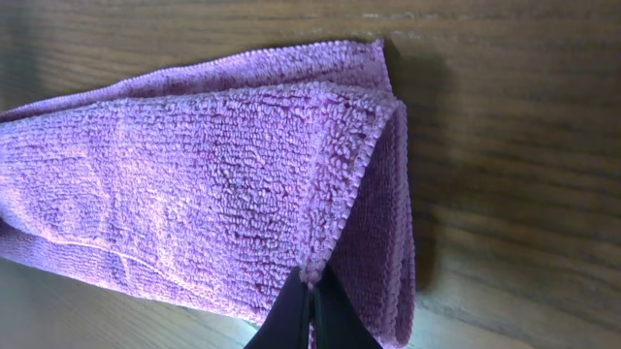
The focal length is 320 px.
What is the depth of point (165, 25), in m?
0.169
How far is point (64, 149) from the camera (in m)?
0.176
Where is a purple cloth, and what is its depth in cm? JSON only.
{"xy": [208, 174], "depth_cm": 12.9}
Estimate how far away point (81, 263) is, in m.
0.195
